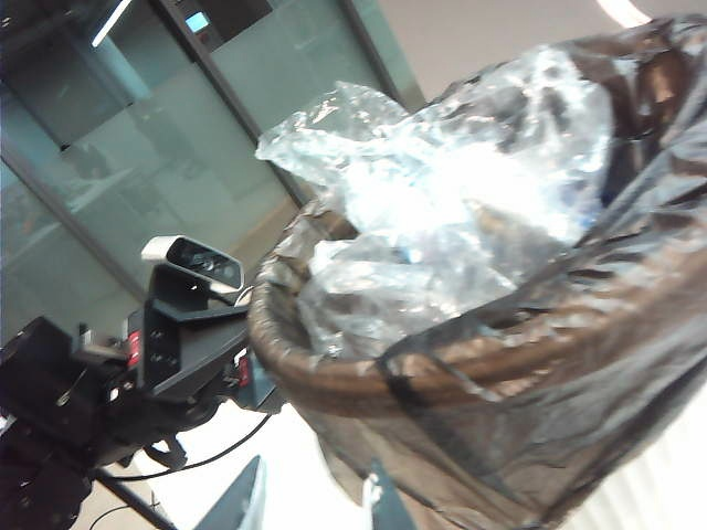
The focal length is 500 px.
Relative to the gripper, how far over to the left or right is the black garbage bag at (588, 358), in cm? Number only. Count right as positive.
7.0
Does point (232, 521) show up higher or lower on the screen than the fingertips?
lower
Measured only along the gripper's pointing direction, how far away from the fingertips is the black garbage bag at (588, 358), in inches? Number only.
1.7
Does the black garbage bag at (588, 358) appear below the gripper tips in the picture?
no
